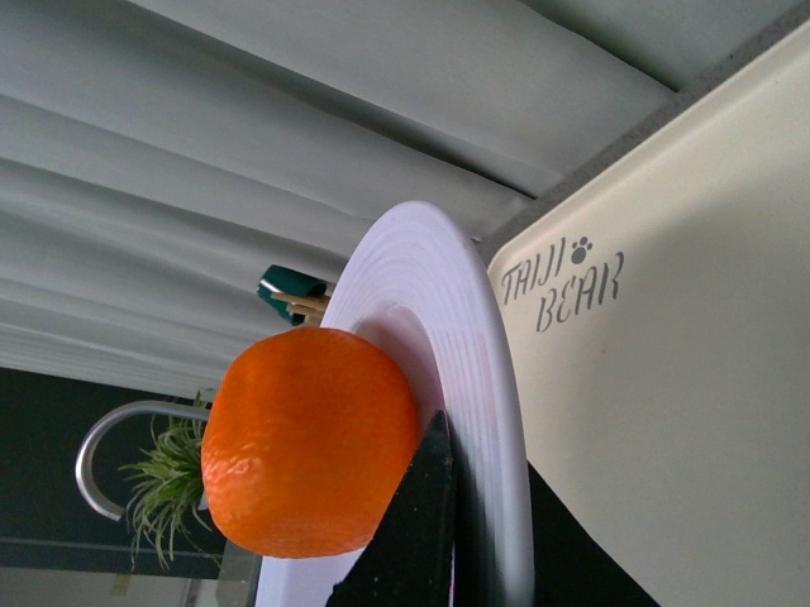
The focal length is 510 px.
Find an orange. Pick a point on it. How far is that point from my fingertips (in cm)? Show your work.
Where the fingertips would meet: at (445, 422), depth ≈ 10.0 cm
Orange: at (310, 439), depth ≈ 12.0 cm
Forward = object depth - fingertip depth = 12.0 - 10.0 = 2.0 cm
Right of the fingertips ≈ -3.0 cm
Down from the fingertips ≈ 0.8 cm
Straight-line distance = √(forward² + right² + down²) = √(2.0² + (-3.0)² + 0.8²) = 3.7 cm
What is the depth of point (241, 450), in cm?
11.9
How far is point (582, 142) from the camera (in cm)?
33.1
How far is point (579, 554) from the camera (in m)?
0.063
